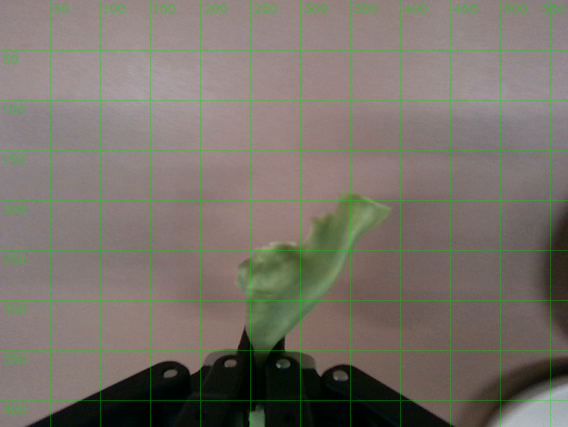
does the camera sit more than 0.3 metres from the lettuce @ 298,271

no

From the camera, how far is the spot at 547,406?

around 0.302 metres

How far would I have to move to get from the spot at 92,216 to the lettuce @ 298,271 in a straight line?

around 0.220 metres

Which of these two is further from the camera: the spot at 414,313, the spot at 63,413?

the spot at 414,313

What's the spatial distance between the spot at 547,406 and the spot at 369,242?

around 0.222 metres

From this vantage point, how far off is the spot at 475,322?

around 0.291 metres

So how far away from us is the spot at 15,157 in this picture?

around 0.270 metres

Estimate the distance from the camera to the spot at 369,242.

around 0.275 metres

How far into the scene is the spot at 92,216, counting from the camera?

around 0.281 metres

